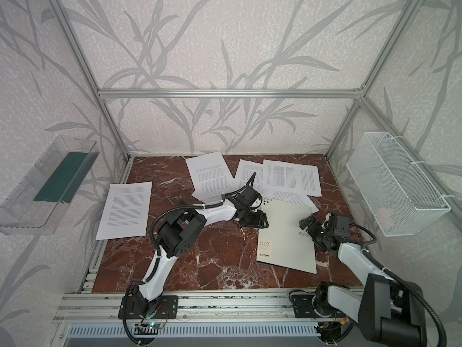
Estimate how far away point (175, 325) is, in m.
0.727
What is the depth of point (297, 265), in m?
0.844
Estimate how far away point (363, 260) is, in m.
0.537
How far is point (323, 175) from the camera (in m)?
1.156
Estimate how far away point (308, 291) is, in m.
0.735
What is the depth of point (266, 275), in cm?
83.1
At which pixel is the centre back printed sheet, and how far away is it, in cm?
(212, 178), 113.6 cm
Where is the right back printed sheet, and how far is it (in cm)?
(304, 179), 113.8 cm
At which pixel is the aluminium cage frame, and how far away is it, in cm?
(102, 243), 92.9 cm
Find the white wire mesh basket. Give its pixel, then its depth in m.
(397, 201), 0.792 m
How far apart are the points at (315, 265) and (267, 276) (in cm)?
19.9
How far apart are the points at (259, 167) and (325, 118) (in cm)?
41.8
